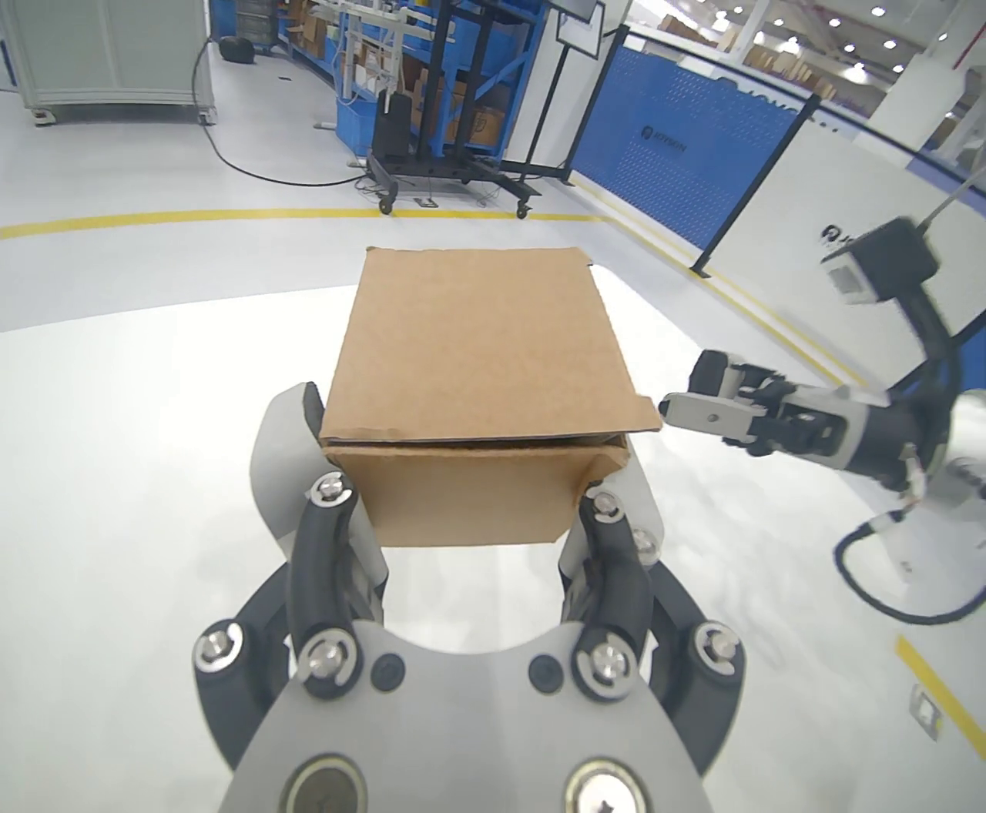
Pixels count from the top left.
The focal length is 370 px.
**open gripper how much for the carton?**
3.3 in

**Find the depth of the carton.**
3.9 in

